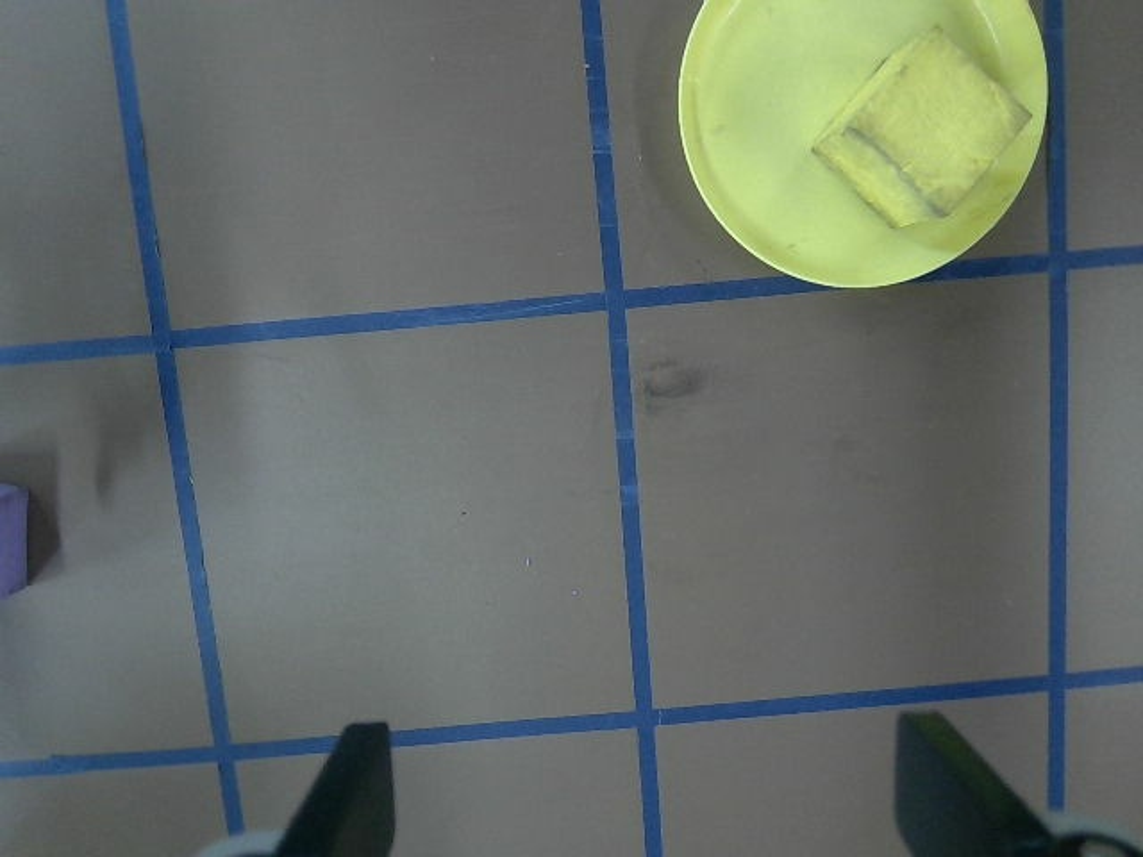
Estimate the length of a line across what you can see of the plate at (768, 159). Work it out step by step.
True span ~ 17.7 cm
Edge pixels: (683, 144), (1040, 144)
Apparent span = 1040 - 683 = 357 px
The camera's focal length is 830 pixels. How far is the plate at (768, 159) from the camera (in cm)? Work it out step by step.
Depth = focal length * true span / apparent span = 830 * 17.7 / 357 = 41.2 cm
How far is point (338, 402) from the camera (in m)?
0.444
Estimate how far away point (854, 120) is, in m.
0.367
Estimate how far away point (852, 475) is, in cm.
45.3
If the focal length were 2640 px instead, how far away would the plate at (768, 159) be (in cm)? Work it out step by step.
Depth = focal length * true span / apparent span = 2640 * 17.7 / 357 = 130.9 cm
